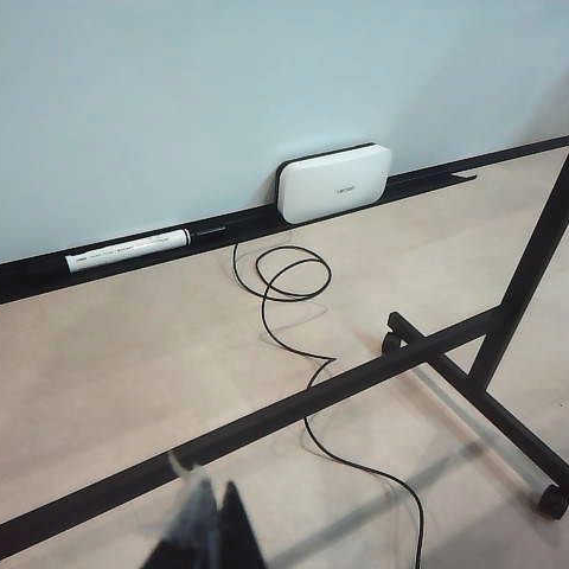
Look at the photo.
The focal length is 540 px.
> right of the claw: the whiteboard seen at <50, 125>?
Nope
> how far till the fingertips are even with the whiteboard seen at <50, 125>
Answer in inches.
13.0 inches
